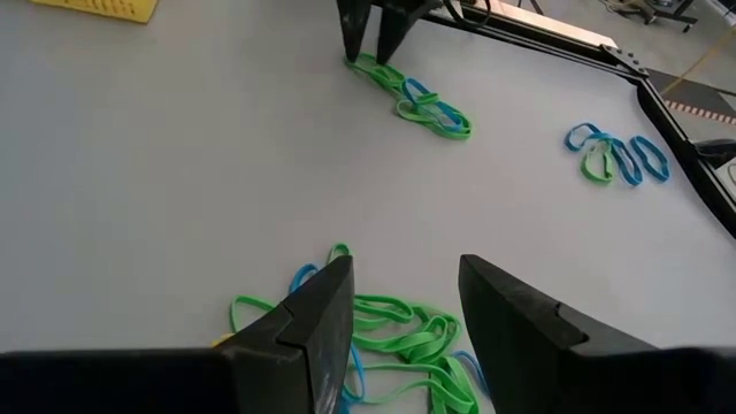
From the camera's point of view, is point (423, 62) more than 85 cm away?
No
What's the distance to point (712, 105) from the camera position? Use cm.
About 289.2 cm
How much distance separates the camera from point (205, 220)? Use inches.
About 9.3 in
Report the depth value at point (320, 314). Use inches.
About 2.7 in
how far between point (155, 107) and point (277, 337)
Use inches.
About 11.1 in
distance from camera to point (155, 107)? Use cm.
About 28.1 cm
